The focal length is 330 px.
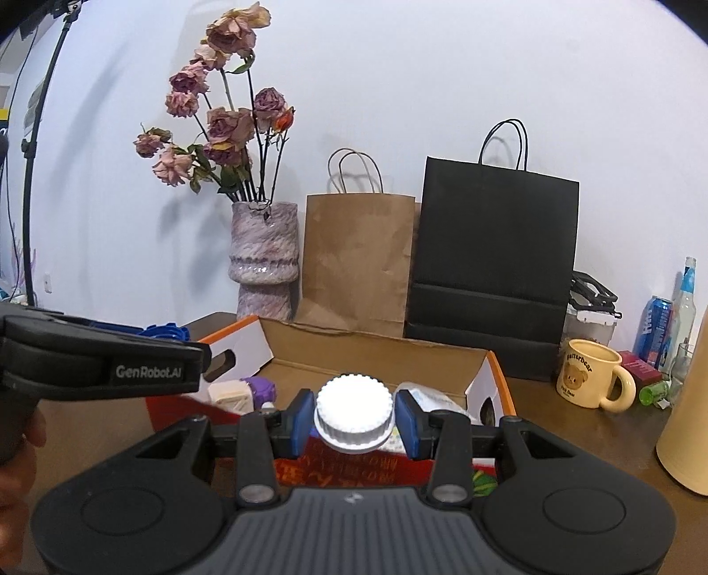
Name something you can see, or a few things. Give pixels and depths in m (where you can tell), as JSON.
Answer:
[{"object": "white ribbed cap", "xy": [354, 414], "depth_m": 0.137}, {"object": "tan container", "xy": [690, 420]}]

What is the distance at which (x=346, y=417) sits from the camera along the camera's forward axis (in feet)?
0.44

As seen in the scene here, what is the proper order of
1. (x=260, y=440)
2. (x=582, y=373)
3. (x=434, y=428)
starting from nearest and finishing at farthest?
(x=260, y=440) < (x=434, y=428) < (x=582, y=373)

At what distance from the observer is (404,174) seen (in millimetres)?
569

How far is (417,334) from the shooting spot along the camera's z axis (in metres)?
0.52

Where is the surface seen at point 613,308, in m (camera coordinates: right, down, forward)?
(0.438, -0.018, 0.431)

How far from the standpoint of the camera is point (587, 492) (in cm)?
4.7

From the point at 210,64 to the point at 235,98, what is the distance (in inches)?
8.61

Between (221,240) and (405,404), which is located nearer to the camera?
(405,404)

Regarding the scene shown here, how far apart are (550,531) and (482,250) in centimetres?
47.7

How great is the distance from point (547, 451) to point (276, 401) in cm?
34.4

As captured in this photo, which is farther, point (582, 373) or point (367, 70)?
point (367, 70)

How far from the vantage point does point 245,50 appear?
31.8 cm

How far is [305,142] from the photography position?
59.8 centimetres

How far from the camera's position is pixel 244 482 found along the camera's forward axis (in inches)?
2.35

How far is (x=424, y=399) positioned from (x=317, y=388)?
16.9cm

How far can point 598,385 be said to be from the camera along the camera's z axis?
0.37 meters

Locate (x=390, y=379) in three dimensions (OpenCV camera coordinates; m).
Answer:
(0.047, 0.082, 0.442)
